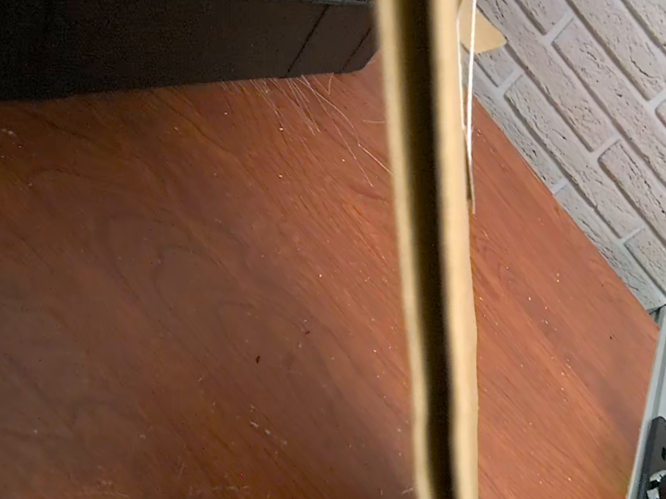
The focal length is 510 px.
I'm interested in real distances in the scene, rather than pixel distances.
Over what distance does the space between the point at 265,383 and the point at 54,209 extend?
0.14 metres

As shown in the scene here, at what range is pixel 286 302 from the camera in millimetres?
348

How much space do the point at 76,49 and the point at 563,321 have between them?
0.43 meters

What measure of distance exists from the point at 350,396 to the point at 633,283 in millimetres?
510

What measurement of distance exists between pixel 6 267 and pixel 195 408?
107 mm

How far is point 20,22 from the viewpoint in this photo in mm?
282

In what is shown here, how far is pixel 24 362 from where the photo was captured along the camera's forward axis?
27.2 centimetres

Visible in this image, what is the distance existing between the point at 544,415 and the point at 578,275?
200mm

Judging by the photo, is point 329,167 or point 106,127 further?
point 329,167

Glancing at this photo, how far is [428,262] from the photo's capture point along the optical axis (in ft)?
0.20

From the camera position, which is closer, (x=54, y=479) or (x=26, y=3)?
(x=54, y=479)

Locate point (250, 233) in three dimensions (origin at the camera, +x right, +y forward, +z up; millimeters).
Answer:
(-49, 363, 10)

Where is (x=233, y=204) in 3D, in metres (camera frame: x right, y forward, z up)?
(-0.060, 0.368, 0.027)

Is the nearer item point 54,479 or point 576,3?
point 54,479

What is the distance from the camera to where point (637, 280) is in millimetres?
631

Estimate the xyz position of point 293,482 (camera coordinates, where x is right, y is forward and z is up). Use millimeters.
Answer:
(-18, 290, -119)

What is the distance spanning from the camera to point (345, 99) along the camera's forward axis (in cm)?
48.6

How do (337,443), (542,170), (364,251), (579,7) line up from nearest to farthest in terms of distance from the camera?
(337,443), (364,251), (579,7), (542,170)

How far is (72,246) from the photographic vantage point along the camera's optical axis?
1.013 feet

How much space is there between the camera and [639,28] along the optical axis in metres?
0.53

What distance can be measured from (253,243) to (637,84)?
1.611ft

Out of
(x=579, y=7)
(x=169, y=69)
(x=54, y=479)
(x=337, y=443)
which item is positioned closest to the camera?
(x=54, y=479)

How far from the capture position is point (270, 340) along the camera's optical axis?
0.33m
